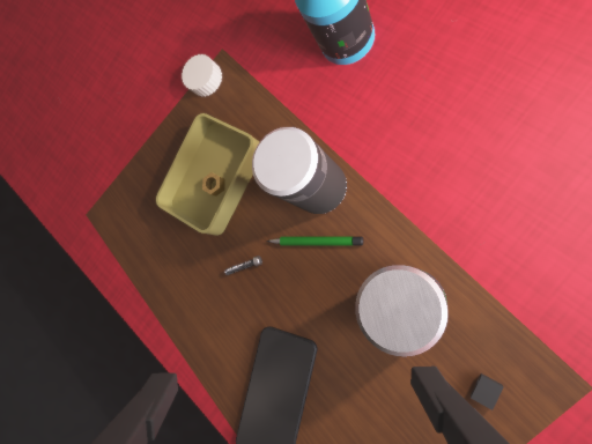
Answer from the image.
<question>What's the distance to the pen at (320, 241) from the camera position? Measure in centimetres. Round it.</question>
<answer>approx. 46 cm</answer>
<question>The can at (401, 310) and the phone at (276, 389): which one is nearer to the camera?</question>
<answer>the can</answer>
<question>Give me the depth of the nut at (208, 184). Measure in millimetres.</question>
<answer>approx. 525 mm</answer>
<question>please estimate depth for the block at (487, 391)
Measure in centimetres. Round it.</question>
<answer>approx. 38 cm</answer>
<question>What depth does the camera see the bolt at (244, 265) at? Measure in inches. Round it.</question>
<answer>approx. 19 in</answer>
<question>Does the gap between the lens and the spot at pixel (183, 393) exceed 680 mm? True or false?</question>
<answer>true</answer>
